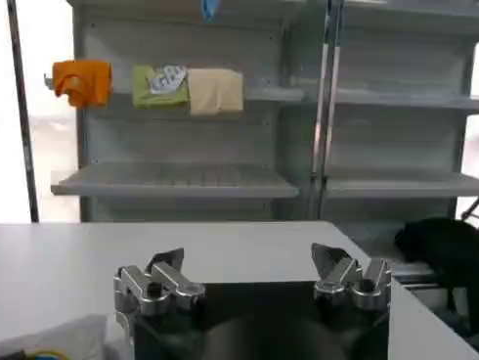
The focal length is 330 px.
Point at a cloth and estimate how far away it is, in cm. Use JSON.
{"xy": [83, 76], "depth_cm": 106.5}
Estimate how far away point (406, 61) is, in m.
1.59
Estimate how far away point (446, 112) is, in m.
1.65
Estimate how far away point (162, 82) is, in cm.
111.0
